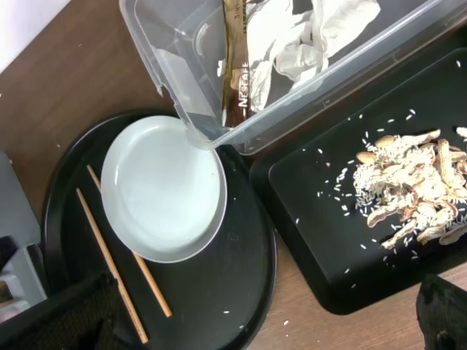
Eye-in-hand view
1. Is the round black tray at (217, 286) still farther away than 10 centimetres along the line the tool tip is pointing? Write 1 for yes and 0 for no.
1
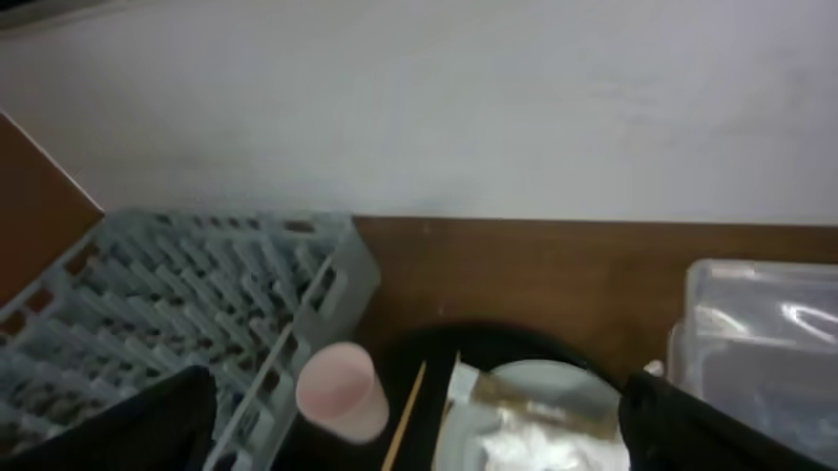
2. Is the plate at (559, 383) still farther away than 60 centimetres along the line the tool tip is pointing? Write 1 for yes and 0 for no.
0
